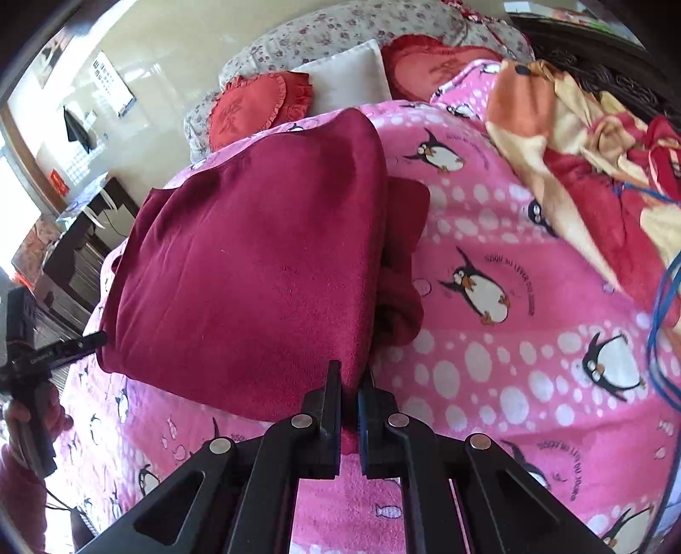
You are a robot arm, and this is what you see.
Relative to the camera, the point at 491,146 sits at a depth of 8 inches.
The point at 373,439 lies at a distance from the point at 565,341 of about 6 inches.
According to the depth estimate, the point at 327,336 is 5 inches from the camera.
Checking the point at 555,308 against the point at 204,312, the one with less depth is the point at 555,308.
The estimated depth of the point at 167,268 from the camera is 9 inches.
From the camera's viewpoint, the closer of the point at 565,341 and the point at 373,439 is the point at 373,439.
